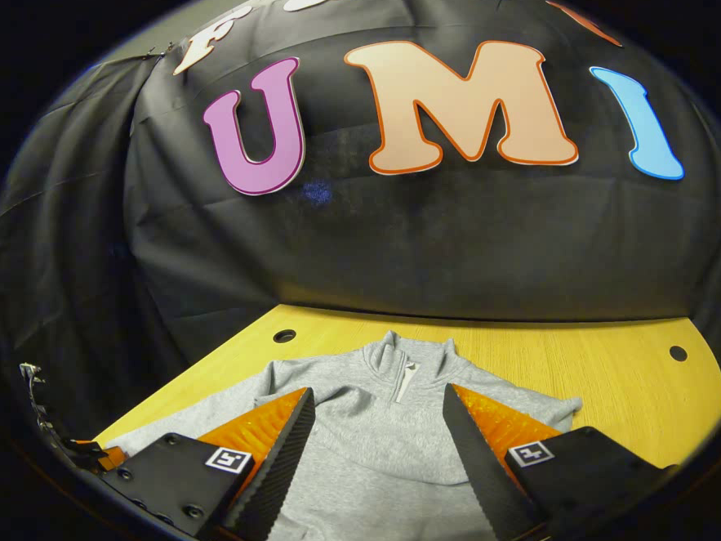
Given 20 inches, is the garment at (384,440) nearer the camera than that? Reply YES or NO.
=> YES
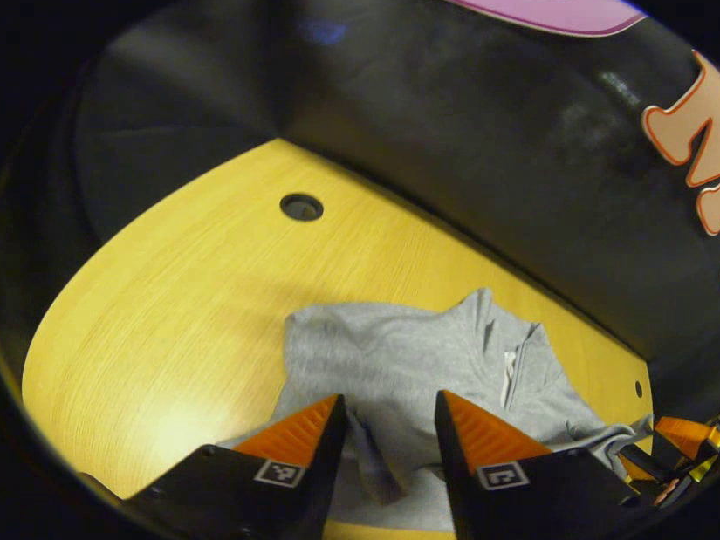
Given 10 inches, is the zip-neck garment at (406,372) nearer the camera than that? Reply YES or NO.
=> YES
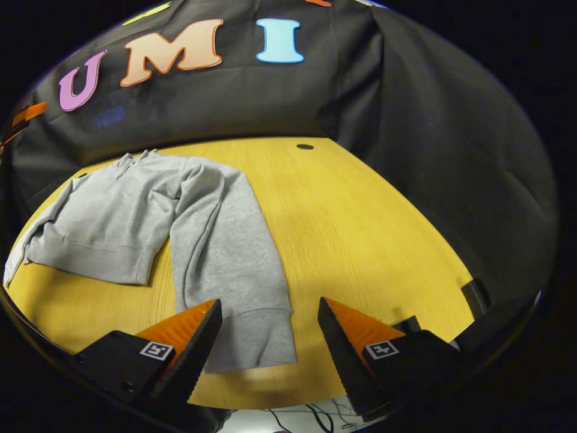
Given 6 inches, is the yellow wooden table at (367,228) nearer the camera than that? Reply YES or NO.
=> NO
